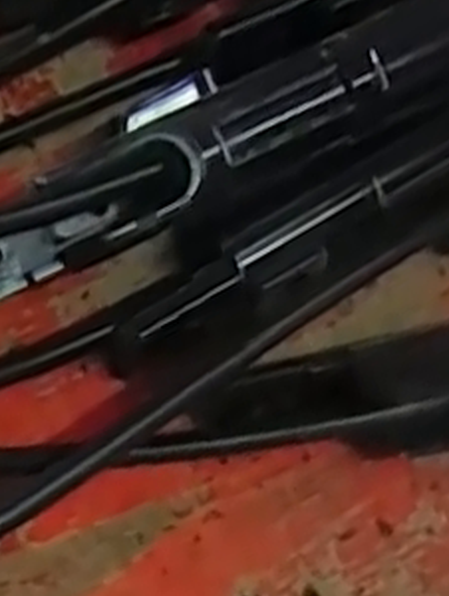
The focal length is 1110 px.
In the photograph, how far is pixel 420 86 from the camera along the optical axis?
13.63 inches

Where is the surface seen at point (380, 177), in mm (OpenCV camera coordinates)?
(47, -36, 354)

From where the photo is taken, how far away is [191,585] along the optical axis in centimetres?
31.9

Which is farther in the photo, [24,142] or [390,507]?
[24,142]

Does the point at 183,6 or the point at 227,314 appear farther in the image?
the point at 183,6

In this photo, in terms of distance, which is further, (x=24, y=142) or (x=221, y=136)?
(x=24, y=142)

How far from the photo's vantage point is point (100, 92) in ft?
1.265

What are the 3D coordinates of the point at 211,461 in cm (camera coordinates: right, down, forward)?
(-0.4, 4.9, 33.1)

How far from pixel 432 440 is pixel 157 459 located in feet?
0.260

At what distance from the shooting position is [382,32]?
34.5cm

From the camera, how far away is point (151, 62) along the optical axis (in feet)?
1.276

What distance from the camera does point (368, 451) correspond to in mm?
330

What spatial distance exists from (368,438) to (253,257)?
0.209 ft

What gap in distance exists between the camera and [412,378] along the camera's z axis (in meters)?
0.330

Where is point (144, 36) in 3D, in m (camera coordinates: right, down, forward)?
(-0.028, -0.088, 0.392)

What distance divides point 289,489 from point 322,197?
88 millimetres

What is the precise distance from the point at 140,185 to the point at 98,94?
7.0 cm

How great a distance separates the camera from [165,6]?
38.3 cm

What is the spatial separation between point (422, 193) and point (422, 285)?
1.16 inches

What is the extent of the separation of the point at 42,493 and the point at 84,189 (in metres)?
0.088

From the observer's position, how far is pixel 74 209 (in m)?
0.329
